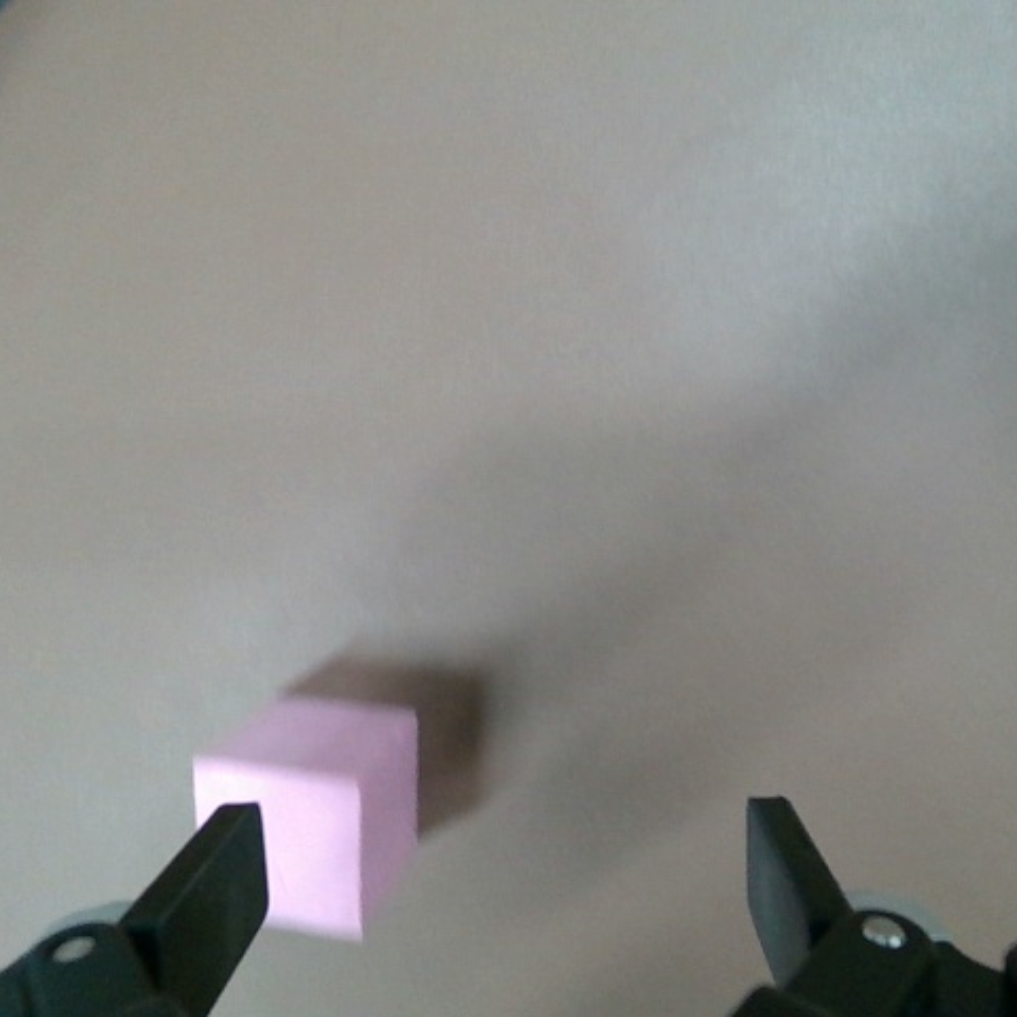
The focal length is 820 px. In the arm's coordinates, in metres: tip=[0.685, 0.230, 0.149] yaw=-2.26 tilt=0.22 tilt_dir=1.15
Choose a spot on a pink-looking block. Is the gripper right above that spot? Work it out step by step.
Pink-looking block: at (329, 763)
Spot straight below the gripper: (612, 601)
Offset right in the image ≈ -0.094 m
Offset up in the image ≈ -0.049 m
Image right, in the arm's axes = (cos(yaw), sin(yaw)) = (cos(-2.26), sin(-2.26)) = (-0.636, -0.772)
Image up, in the arm's axes = (-sin(yaw), cos(yaw)) = (0.772, -0.636)
Move = offset right · image right + offset up · image up = -0.094 · (-0.636, -0.772) + (-0.049) · (0.772, -0.636) = (0.022, 0.104) m
Target = tip + move = (0.685, 0.230) + (0.022, 0.104) = (0.707, 0.334) m
Distance to move = √(0.022² + 0.104²) = 0.106 m
Lined up (within 0.02 m)? 0.106 ≥ 0.02, so no
